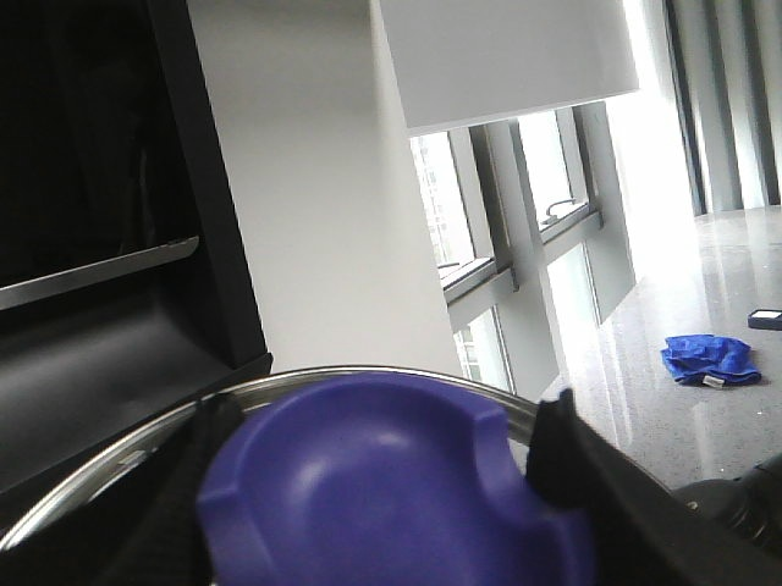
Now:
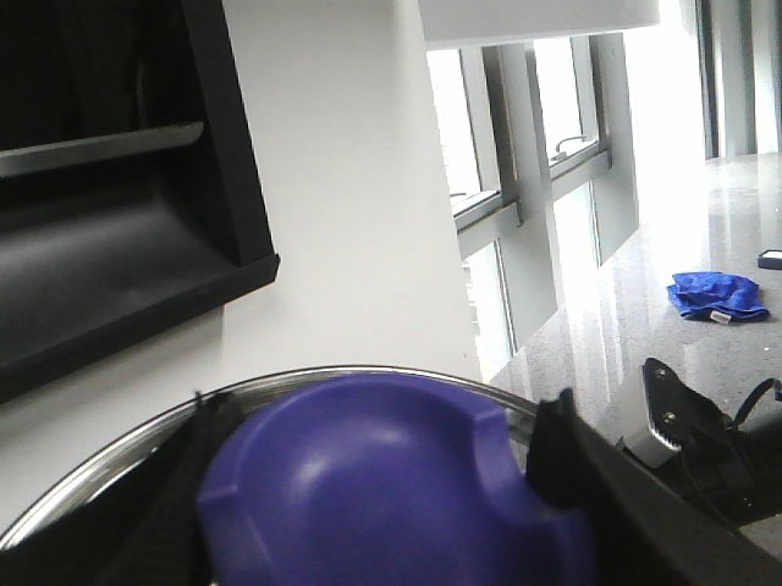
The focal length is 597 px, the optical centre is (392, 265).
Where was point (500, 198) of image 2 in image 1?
[494, 264]
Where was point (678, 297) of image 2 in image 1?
[671, 362]
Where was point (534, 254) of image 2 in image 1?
[532, 317]
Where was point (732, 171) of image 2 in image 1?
[721, 228]
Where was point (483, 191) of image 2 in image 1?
[477, 258]
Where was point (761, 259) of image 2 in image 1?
[751, 319]
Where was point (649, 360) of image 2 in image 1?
moved
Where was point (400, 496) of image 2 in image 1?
moved
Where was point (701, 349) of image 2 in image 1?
[696, 416]
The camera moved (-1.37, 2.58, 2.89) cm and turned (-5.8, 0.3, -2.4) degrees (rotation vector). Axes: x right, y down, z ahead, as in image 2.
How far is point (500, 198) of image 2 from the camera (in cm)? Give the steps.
In image 1: (494, 264)
Lens distortion: small
Without the rotation = (494, 264) rotated by (5.8, -0.3, 2.4) degrees = (493, 208)
Disparity in y = 208 - 198 = 10 px
Pixels from centre = 208 - 265 = -57 px
Depth = (focal length * move down - pixels from centre * move ahead) / disparity = (597 * 2.58 - (-57) * 2.89) / 10 = (1540.26 - (-164.73)) / 10 = 1704.99 / 10 = 170.5 cm
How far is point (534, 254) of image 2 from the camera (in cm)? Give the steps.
In image 1: (532, 317)
Lens distortion: small
Without the rotation = (532, 317) rotated by (5.8, -0.3, 2.4) degrees = (527, 262)
Disparity in y = 262 - 254 = 8 px, too small to triangulate
Depth ≈ 174.8 cm
